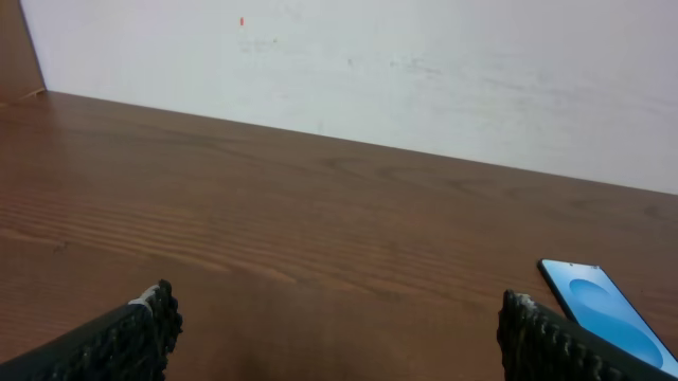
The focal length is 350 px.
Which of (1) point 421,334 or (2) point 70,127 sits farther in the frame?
(2) point 70,127

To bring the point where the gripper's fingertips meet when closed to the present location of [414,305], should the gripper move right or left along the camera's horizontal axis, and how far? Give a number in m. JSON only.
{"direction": "right", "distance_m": 0.069}

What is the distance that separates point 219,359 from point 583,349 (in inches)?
9.67

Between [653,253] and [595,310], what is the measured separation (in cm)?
21.0

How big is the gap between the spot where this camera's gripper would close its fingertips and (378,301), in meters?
0.237

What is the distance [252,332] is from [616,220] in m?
0.549

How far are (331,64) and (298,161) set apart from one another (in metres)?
0.172

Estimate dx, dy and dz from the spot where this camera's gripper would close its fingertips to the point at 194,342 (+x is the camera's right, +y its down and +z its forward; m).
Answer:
(-0.110, 0.081, 0.163)

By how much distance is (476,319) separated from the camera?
1.037 ft

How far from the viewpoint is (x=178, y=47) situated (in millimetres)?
560

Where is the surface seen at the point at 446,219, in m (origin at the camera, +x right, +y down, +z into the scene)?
(0.137, 0.038, 0.450)

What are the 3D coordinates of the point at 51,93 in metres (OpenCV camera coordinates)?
(-0.517, -0.173, 0.607)

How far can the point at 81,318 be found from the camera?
26.1 cm

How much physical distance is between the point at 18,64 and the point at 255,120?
39.1 cm

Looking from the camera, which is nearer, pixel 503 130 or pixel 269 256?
pixel 269 256

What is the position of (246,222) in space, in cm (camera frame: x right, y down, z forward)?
(-10.6, 3.6, 38.4)

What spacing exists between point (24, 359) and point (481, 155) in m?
0.652

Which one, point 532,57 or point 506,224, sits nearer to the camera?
point 506,224

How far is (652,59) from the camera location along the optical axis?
527 millimetres

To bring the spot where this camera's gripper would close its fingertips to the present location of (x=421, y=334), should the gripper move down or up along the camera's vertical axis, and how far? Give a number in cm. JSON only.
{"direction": "down", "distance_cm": 9.0}

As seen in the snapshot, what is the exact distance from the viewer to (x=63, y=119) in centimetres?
53.4

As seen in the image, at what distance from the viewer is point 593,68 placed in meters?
0.539

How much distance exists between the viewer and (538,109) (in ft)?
1.894

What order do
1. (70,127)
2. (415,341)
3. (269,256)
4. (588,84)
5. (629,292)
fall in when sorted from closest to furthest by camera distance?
(415,341)
(269,256)
(629,292)
(70,127)
(588,84)

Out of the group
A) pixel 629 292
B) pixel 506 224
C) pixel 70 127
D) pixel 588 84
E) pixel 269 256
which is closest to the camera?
pixel 269 256

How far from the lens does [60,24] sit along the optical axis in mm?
553

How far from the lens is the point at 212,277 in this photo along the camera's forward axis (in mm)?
312
